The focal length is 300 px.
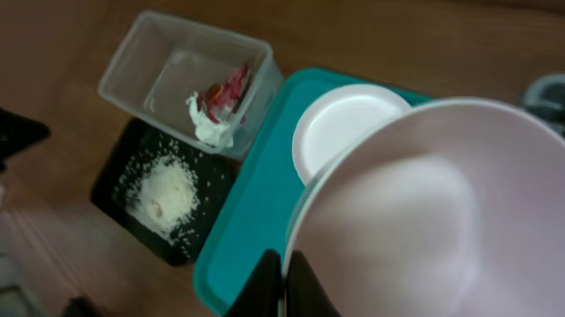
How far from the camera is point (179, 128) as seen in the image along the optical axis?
57.8cm

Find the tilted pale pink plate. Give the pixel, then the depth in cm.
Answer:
[421, 213], 14.6 cm

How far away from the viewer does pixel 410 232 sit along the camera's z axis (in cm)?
14.6

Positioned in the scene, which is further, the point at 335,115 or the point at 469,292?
the point at 335,115

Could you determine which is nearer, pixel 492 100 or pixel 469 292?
pixel 469 292

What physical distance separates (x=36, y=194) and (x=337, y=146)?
0.714 metres

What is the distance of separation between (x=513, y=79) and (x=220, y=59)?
1.575 feet

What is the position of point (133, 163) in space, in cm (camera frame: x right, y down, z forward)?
(-30.5, 0.9, 60.1)

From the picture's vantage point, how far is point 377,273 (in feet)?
0.473

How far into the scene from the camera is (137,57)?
587mm

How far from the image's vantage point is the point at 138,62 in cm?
59.3

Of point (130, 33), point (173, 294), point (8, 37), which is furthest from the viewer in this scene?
point (8, 37)

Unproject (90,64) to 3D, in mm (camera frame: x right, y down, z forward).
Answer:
(-496, -245, 755)

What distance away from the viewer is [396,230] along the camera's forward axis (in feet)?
0.476

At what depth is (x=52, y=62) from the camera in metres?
0.746

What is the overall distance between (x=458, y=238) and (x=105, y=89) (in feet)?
2.016

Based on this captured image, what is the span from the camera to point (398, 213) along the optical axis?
14.5 cm

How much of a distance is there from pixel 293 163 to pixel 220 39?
24.1cm
